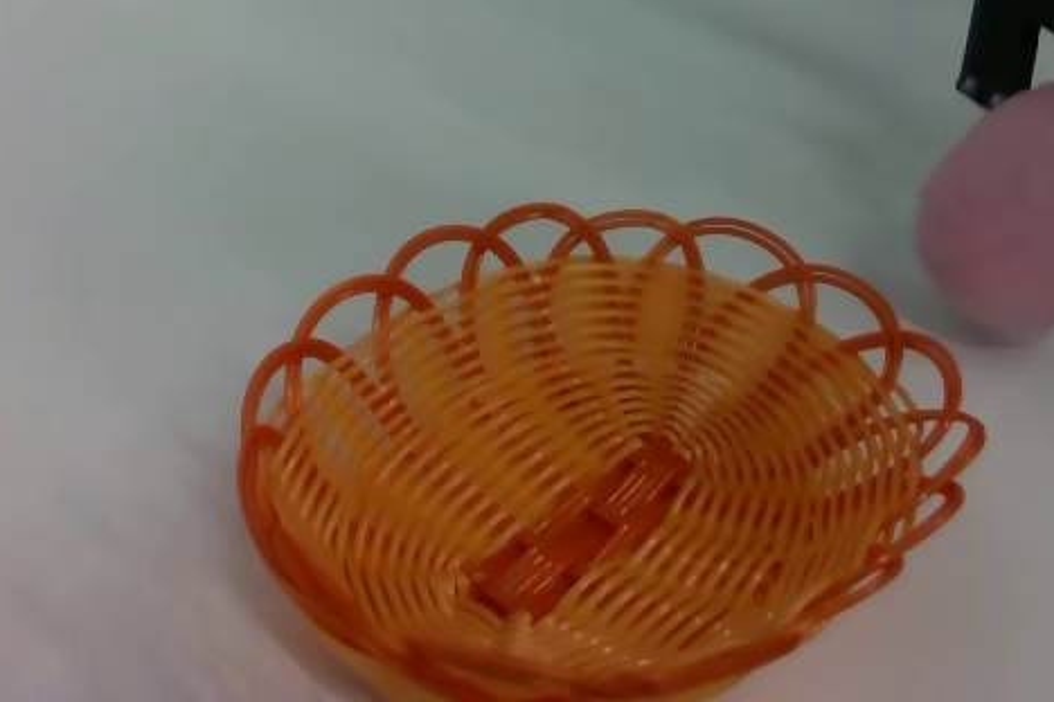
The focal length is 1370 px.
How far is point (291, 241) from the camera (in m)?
0.375
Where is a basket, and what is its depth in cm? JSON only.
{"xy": [588, 471], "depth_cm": 30.4}
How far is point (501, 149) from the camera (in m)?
0.449
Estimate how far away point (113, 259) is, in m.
0.351
